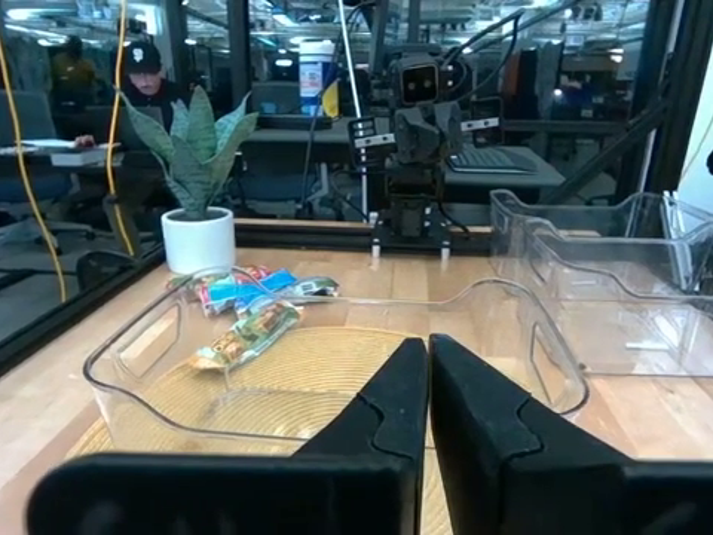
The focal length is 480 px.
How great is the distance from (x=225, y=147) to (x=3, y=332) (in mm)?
2354

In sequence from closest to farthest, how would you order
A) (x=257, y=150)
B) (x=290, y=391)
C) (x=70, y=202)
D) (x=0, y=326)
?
1. (x=290, y=391)
2. (x=257, y=150)
3. (x=0, y=326)
4. (x=70, y=202)

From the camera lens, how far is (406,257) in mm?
749

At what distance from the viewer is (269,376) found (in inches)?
17.13

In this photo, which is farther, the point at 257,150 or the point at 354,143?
the point at 257,150

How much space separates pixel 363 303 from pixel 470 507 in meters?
0.521

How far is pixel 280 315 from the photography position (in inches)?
19.94

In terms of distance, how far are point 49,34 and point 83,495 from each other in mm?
4079

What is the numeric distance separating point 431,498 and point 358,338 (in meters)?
0.220

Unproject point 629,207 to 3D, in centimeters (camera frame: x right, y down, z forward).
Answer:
(41.3, -9.1, 71.4)

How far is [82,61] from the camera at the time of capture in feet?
10.721

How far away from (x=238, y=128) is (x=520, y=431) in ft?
2.080

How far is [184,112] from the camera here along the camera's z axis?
676mm

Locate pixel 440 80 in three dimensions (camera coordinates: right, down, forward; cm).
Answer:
(10.0, -22.1, 56.9)

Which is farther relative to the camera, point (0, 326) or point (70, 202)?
point (70, 202)

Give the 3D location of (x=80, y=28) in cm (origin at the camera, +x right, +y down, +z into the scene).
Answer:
(-182.1, -157.6, 322.2)

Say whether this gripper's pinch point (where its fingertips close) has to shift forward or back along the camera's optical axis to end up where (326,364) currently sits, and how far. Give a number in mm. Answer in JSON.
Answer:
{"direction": "forward", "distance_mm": 346}

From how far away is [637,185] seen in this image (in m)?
0.728

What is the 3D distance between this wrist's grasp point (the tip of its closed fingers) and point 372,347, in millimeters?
385

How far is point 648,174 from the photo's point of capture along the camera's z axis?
27.74 inches

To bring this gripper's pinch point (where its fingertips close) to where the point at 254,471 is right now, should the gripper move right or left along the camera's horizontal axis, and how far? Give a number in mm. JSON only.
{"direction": "left", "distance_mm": 21}

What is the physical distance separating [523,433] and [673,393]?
444 mm

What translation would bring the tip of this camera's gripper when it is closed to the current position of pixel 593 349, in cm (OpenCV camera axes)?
(20.9, 5.7, 33.3)

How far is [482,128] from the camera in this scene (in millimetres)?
577

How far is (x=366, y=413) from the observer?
6.8cm

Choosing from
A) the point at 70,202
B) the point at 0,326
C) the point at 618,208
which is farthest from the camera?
the point at 70,202

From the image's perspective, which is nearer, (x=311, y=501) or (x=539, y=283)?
(x=311, y=501)
